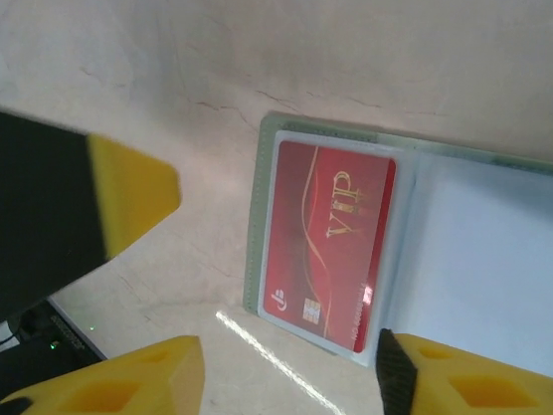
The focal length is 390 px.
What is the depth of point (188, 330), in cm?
25.2
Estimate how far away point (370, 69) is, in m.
0.156
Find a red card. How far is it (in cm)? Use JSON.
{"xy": [333, 193], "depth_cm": 16.6}
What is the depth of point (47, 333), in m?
0.341
